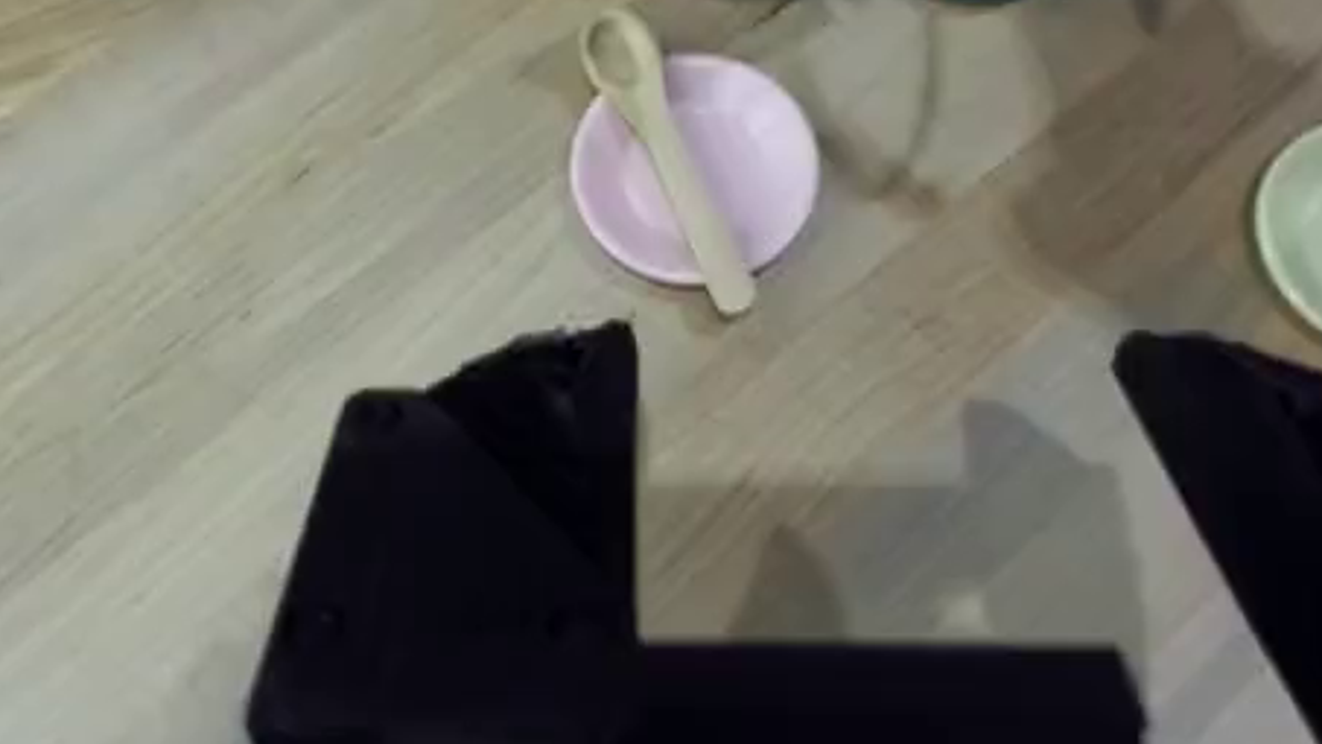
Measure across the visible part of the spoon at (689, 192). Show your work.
Physical size ≈ 10.9 cm
Edge pixels: (601, 15), (747, 308)
Size in the image = √((747 − 601)² + (308 − 15)²) = 327 px
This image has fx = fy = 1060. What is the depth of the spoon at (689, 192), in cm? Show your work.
Distance from the camera = focal length × physical size / size in the image = 1060 × 10.9 / 327 = 35.3 cm
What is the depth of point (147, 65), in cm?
36.5
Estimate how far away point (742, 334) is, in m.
0.334
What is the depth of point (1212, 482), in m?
0.147
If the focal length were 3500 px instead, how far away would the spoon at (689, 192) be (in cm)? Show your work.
Distance from the camera = focal length × physical size / size in the image = 3500 × 10.9 / 327 = 116.7 cm
